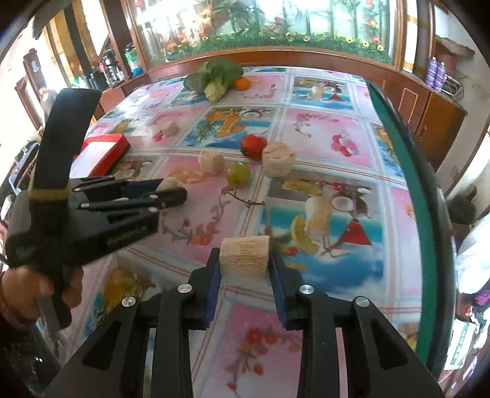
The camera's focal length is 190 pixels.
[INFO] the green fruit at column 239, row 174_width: 2.5 cm
